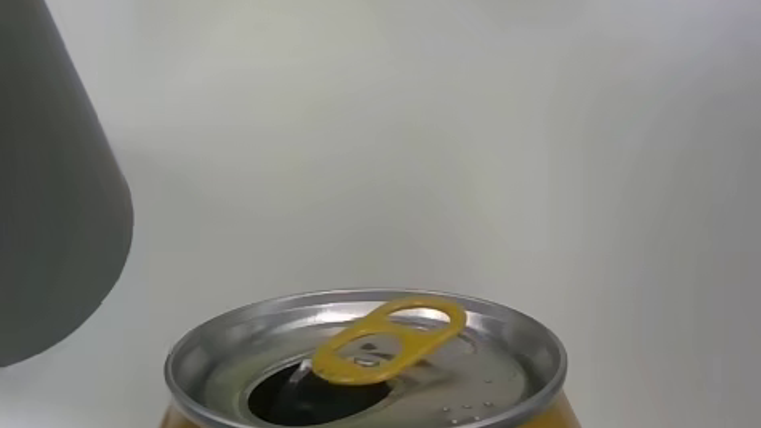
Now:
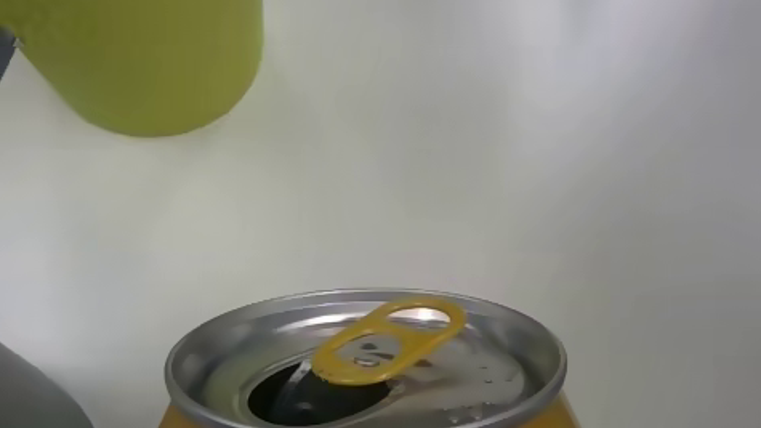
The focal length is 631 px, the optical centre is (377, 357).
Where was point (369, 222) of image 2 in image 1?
[451, 22]
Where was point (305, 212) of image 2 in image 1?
[382, 8]
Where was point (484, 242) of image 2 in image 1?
[578, 51]
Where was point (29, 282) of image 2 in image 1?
[85, 49]
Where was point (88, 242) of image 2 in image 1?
[151, 19]
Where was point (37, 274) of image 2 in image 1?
[94, 43]
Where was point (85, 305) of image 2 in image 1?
[139, 74]
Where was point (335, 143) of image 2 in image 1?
out of view
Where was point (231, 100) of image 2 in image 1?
out of view
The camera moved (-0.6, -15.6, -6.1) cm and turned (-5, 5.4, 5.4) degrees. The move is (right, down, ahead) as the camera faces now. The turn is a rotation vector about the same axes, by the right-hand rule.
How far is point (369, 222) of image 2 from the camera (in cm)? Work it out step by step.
Match in image 1: (451, 22)
Lens distortion: small
Corrected for the turn = (451, 22) rotated by (5, -5.4, -5.4) degrees = (358, -53)
Parallax in y = -53 - 222 = -275 px
Pixels from centre = -53 - 357 = -410 px
Depth = (focal length · move down - pixels from centre · move ahead) / parallax = (631 · (-15.6) - (-410) · (-6.1)) / (-275) = (-9843.6 - 2501) / (-275) = -12344.6 / (-275) = 44.9 cm
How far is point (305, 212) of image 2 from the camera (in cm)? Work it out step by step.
Match in image 1: (382, 8)
Lens distortion: small
Corrected for the turn = (382, 8) rotated by (5, -5.4, -5.4) degrees = (283, -66)
Parallax in y = -66 - 212 = -278 px
Pixels from centre = -66 - 357 = -423 px
Depth = (focal length · move down - pixels from centre · move ahead) / parallax = (631 · (-15.6) - (-423) · (-6.1)) / (-278) = (-9843.6 - 2580.3) / (-278) = -12423.9 / (-278) = 44.7 cm
